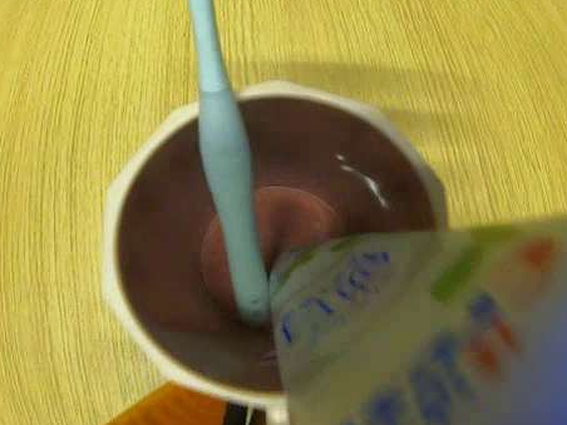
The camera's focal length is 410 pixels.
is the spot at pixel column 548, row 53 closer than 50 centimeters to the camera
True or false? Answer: true
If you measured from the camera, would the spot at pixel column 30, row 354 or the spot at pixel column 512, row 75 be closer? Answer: spot at pixel column 30, row 354
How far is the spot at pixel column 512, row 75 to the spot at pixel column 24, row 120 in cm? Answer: 36.1
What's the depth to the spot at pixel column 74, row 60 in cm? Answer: 24.8
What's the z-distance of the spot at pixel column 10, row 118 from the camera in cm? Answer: 24.1
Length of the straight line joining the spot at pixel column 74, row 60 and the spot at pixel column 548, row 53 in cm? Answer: 37.2
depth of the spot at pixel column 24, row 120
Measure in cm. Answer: 24.1
